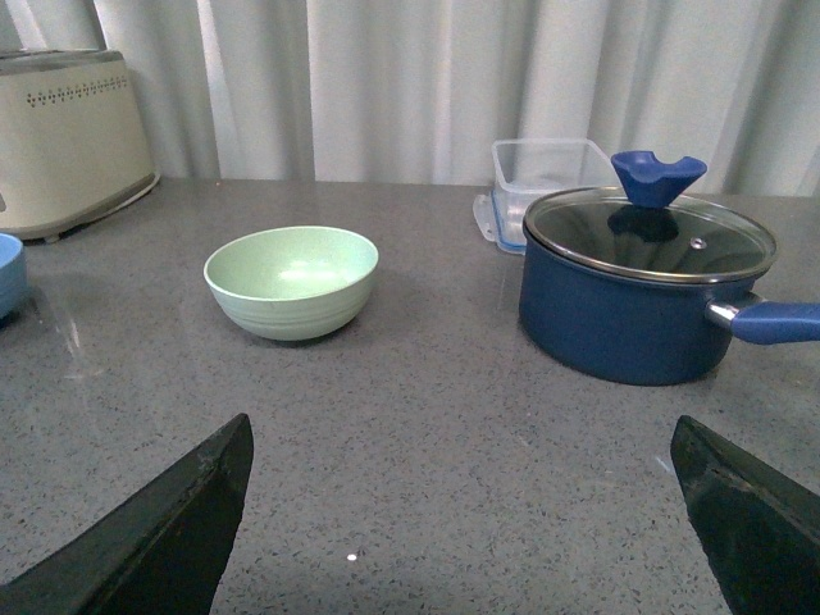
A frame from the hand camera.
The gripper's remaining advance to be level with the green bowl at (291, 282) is 334 mm.
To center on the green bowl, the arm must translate left.
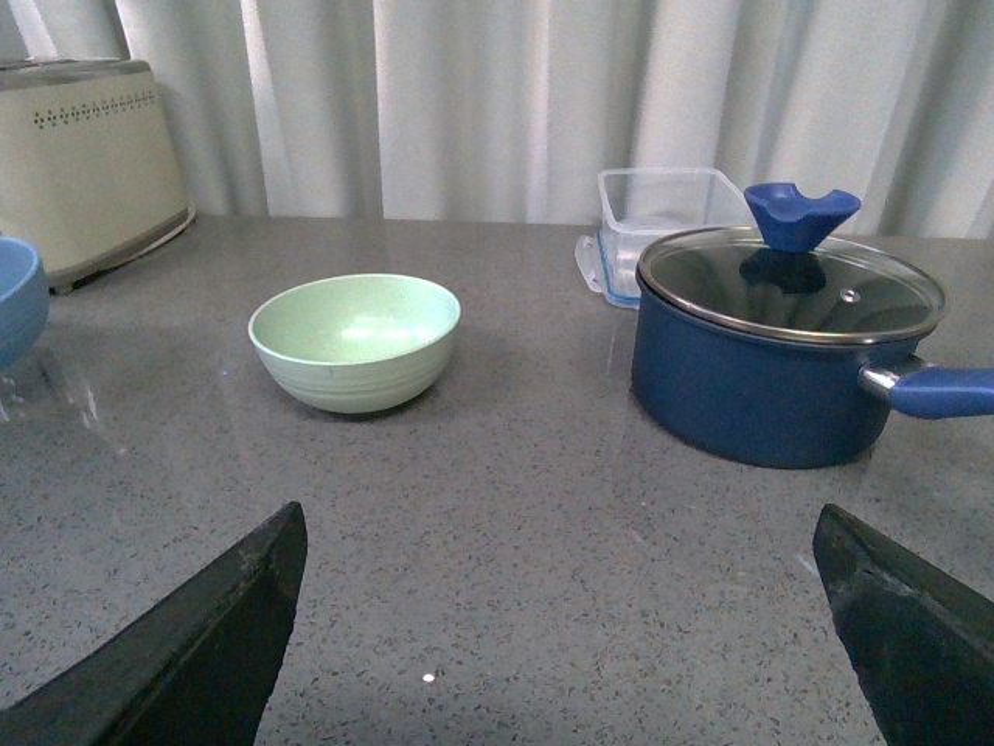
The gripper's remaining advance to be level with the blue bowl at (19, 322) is 251 mm.
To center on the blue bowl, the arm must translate left.
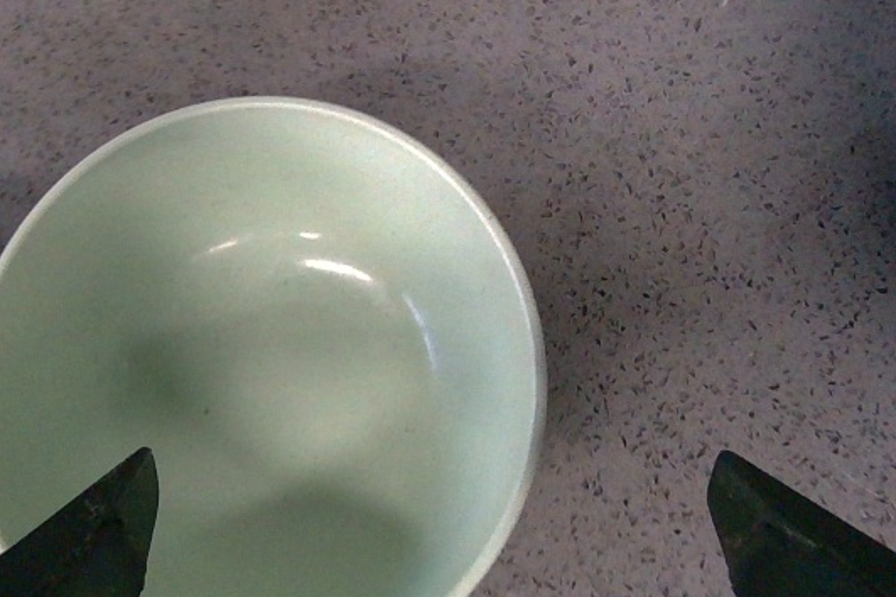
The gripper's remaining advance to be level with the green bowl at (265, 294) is 98 mm.
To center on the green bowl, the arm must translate left.
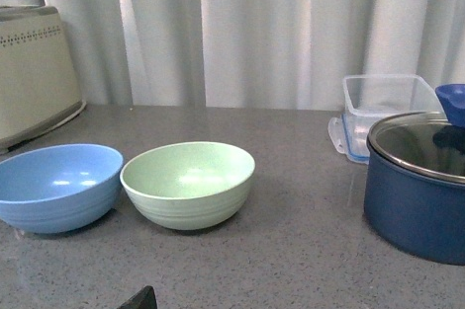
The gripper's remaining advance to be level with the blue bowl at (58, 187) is 318 mm.
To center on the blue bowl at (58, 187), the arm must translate left.
